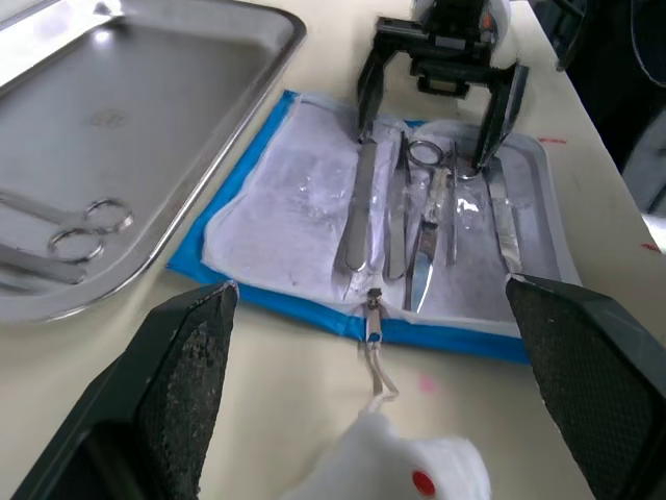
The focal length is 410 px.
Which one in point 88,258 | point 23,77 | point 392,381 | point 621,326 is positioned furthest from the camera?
point 23,77

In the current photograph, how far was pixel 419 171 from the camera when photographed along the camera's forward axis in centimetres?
24.2

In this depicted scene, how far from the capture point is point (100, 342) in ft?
0.56

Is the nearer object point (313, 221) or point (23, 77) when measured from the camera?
point (313, 221)

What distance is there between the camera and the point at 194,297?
82mm

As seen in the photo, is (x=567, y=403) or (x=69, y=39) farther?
(x=69, y=39)

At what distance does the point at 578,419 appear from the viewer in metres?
0.07

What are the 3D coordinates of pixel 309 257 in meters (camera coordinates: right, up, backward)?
(-0.012, -0.004, -0.200)

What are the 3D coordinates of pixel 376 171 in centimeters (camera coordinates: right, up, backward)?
(2.5, 4.5, -24.1)

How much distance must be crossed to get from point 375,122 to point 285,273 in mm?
133

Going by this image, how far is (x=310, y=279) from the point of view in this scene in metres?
0.19

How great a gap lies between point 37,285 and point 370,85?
0.21m

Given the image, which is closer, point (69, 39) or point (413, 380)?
point (413, 380)

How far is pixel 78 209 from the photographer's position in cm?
22.6

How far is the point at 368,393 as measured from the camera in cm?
16.1

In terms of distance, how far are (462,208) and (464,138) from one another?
6.4 centimetres

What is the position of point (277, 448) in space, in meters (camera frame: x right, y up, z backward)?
(-0.021, -0.073, -0.149)

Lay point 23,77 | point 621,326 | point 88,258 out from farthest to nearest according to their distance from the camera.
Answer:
point 23,77 > point 88,258 > point 621,326

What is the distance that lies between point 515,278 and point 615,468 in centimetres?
4.7

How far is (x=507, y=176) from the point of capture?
0.797ft

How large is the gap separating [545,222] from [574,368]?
6.67 inches

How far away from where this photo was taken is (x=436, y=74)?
0.27 m

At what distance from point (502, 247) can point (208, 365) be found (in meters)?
0.17
